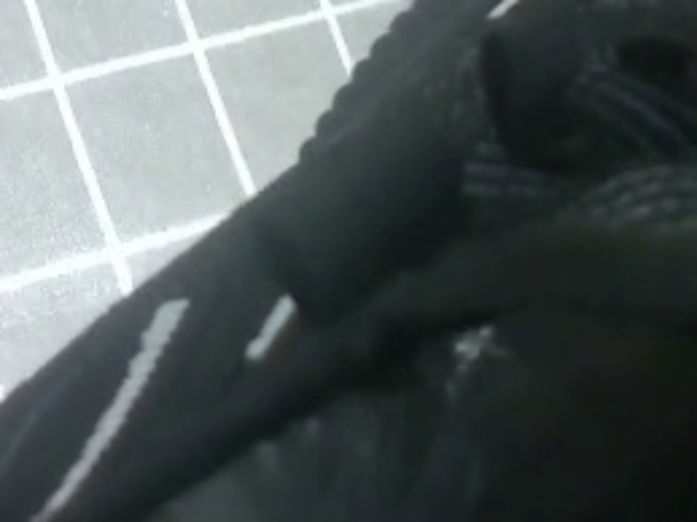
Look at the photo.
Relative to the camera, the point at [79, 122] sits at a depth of 0.416 m.
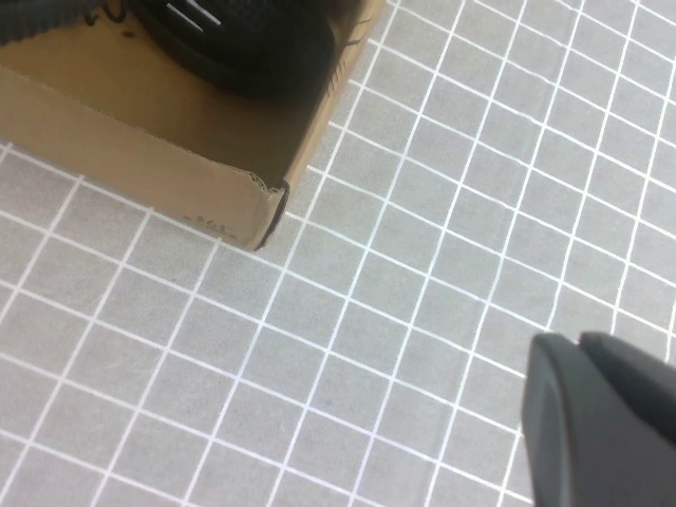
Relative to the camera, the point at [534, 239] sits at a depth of 0.481 m.
